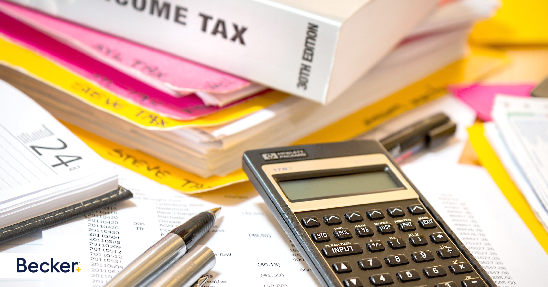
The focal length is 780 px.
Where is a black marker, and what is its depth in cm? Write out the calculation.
Location: (419, 136)
Opposite edges: (387, 149), (454, 123)
Size in pixels = sqrt((454 - 387)^2 + (149 - 123)^2) = 72 px
Physical size ≈ 4.3 cm
Depth = focal length * physical size / size in pixels = 780 * 4.3 / 72 = 46.6 cm
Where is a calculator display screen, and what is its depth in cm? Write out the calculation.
Location: (338, 185)
Opposite edges: (282, 190), (400, 184)
Size in pixels = sqrt((400 - 282)^2 + (190 - 184)^2) = 118 px
Physical size ≈ 6.1 cm
Depth = focal length * physical size / size in pixels = 780 * 6.1 / 118 = 40.3 cm
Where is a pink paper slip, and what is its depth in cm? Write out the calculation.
Location: (487, 95)
Opposite edges: (453, 94), (534, 86)
Size in pixels = sqrt((534 - 453)^2 + (94 - 86)^2) = 81 px
Physical size ≈ 5.6 cm
Depth = focal length * physical size / size in pixels = 780 * 5.6 / 81 = 53.9 cm
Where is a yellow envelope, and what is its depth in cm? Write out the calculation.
Location: (325, 135)
Opposite edges: (104, 158), (506, 59)
Size in pixels = sqrt((506 - 104)^2 + (158 - 59)^2) = 414 px
Physical size ≈ 25.7 cm
Depth = focal length * physical size / size in pixels = 780 * 25.7 / 414 = 48.4 cm
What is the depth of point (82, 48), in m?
0.448
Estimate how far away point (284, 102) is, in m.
0.448
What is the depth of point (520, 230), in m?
0.411
